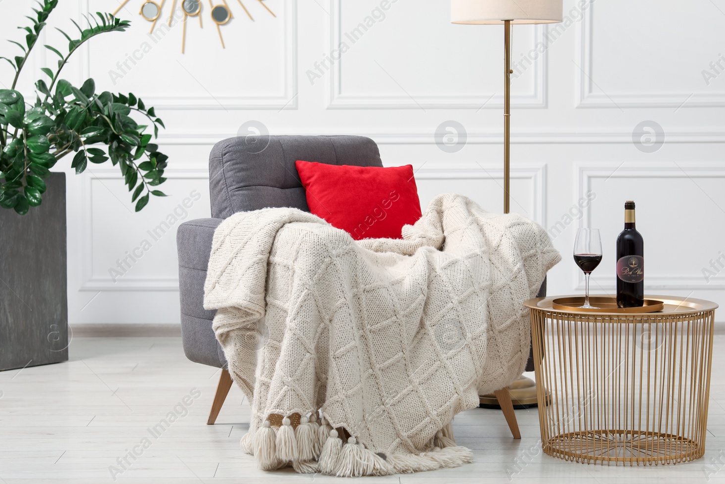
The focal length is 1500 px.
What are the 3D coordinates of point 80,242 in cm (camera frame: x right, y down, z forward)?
(-127, 0, 676)

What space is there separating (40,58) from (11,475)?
3613 millimetres

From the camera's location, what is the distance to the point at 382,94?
22.0 ft

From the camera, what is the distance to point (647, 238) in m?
6.80

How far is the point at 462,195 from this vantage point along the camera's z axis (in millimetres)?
4357

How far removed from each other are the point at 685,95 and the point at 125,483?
4.07m

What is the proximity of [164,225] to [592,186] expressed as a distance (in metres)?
1.93

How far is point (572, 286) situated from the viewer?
6799mm

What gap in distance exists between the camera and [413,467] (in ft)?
11.4

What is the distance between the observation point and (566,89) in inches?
264

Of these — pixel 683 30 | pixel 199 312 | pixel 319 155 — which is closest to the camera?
pixel 199 312

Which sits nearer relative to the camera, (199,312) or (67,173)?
(199,312)

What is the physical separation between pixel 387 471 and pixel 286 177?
1.43m

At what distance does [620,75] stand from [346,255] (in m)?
3.52

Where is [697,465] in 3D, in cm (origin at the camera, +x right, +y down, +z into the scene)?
(79, 52, 352)

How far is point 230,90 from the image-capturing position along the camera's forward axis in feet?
21.9

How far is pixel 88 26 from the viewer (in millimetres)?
6754

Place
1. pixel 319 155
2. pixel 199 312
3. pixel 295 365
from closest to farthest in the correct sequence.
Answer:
pixel 295 365 → pixel 199 312 → pixel 319 155

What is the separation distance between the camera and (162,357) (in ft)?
19.5

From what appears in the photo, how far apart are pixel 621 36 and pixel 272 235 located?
11.6 feet

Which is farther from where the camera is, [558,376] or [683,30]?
[683,30]

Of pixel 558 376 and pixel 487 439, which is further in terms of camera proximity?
pixel 558 376

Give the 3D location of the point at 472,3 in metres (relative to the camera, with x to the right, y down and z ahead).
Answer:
(0.34, -0.74, 4.65)
